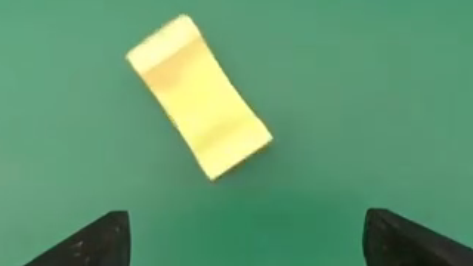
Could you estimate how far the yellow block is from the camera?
0.196 m
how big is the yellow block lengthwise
0.061 m
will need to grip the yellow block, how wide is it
0.029 m
